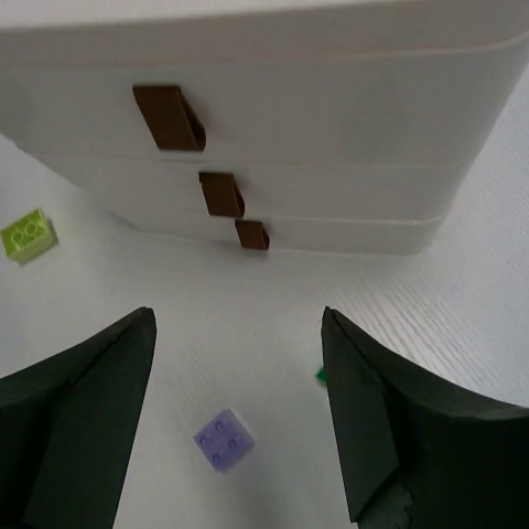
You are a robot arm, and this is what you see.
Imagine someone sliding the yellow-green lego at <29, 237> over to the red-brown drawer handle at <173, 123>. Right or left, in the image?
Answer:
Right
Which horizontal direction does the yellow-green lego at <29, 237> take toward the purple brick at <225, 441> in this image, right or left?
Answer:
Right
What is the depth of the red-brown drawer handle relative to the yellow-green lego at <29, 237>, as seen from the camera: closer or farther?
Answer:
Closer
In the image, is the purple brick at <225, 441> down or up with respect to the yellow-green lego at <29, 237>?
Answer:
Down
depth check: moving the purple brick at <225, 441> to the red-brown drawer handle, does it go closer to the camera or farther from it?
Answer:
Closer
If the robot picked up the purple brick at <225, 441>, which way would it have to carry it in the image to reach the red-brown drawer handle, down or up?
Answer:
Up
